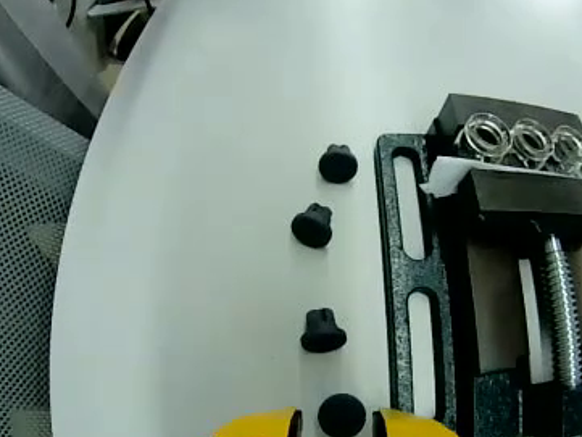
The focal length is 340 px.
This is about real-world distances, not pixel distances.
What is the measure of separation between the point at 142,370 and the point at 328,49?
22.1 centimetres

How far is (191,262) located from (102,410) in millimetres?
92

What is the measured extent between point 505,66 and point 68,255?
12.50 inches

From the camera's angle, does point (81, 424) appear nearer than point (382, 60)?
Yes

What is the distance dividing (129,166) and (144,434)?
147 millimetres

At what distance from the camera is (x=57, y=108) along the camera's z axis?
26.2 centimetres

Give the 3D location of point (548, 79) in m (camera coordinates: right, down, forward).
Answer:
(0.195, -0.115, 0.195)

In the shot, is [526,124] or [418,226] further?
[418,226]

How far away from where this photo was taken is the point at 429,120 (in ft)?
0.595

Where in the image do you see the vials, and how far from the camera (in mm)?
[527,142], 114 mm

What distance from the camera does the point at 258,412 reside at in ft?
0.426

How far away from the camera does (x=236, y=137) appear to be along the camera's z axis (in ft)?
0.615

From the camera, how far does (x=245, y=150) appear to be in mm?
183

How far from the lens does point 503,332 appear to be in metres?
0.107

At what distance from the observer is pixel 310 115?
7.44 inches

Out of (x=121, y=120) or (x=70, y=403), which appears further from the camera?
(x=121, y=120)

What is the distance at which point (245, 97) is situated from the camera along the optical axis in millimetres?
200

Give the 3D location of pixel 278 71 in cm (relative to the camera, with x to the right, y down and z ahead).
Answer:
(-1.0, -9.5, 20.7)
